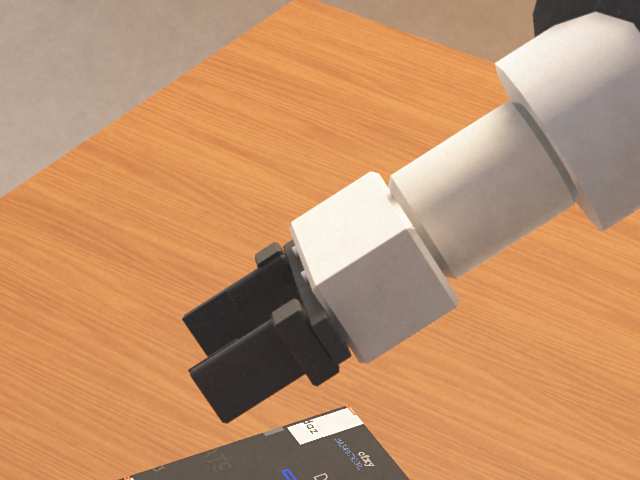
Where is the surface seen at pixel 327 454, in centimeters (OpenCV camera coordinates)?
(0.4, 12.3, 112.7)

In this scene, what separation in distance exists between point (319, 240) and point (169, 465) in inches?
18.73

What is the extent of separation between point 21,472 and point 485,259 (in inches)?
20.92

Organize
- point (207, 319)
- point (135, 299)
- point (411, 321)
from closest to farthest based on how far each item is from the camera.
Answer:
point (411, 321), point (207, 319), point (135, 299)

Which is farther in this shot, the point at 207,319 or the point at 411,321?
the point at 207,319

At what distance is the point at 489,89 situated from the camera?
58.61 inches

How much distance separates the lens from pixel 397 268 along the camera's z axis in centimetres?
62.4

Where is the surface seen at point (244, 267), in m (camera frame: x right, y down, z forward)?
(-0.050, 0.018, 1.293)

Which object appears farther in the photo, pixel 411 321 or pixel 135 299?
pixel 135 299

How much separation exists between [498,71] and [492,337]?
58.5 cm

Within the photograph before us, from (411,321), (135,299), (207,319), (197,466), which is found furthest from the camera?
(135,299)

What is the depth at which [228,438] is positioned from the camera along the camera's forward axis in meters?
1.154

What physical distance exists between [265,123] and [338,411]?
0.341m

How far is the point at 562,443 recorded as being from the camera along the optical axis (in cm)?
116.0

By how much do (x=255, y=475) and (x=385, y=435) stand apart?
0.092 m

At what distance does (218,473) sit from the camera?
1.111m

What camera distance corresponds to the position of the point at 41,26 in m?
2.997

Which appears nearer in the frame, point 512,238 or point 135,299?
point 512,238

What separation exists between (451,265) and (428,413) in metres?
0.534

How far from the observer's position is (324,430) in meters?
1.144

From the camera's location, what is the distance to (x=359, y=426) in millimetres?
1148

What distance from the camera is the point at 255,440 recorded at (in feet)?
3.724

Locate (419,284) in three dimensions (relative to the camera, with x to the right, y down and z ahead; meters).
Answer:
(0.032, 0.014, 0.626)
